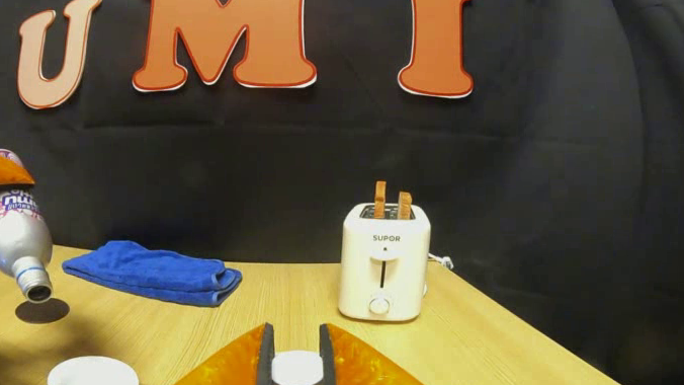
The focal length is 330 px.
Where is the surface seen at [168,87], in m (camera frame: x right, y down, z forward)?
(-0.362, -0.256, 0.585)

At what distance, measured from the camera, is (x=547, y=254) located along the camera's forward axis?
2.035ft

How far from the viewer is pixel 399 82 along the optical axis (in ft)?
2.024

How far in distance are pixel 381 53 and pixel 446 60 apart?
13.8 centimetres

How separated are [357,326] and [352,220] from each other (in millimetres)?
187

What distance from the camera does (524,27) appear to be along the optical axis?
57.4cm

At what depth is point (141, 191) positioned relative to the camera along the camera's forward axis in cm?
63.4

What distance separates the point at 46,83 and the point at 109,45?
0.234 meters

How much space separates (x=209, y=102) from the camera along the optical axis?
1.988 ft

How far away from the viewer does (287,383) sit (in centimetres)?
9.9

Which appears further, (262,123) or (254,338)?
(262,123)

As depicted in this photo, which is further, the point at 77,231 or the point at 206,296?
the point at 77,231

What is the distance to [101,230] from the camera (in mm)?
640

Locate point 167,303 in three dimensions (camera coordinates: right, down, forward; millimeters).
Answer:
(-301, 228, 484)

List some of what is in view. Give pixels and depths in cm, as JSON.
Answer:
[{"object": "teacup lid", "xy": [297, 368], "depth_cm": 10.9}]

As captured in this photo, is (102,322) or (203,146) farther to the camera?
(203,146)

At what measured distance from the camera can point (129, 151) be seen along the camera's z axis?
0.607m

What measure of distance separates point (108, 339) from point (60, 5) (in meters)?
0.938
